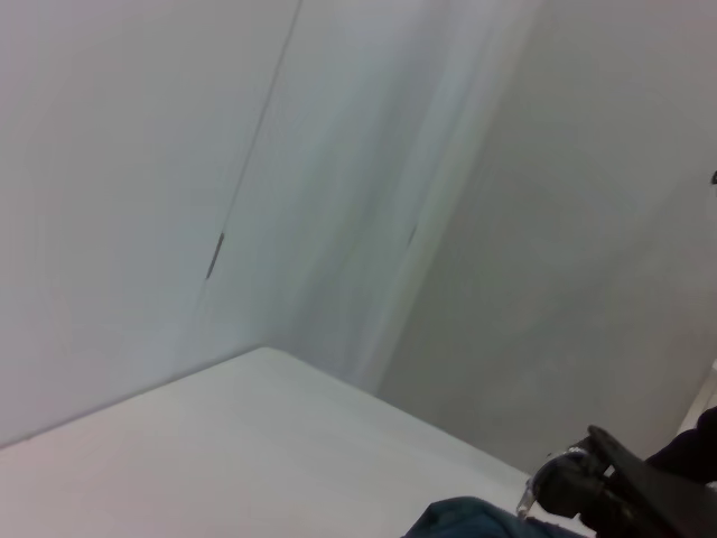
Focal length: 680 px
Query: Along the viewing direction, how far away is the spot at pixel [115, 324]?
A) 1941 mm
B) 491 mm
C) 3859 mm
D) 977 mm
Result: B
Query: what is distance of the spot at pixel [62, 113] to the camera
A) 360 mm
B) 632 mm
Result: A
Query: What's the range from the camera to the spot at pixel [577, 82]?
A) 677 mm
B) 1438 mm
C) 150 mm
D) 319 mm
Result: B
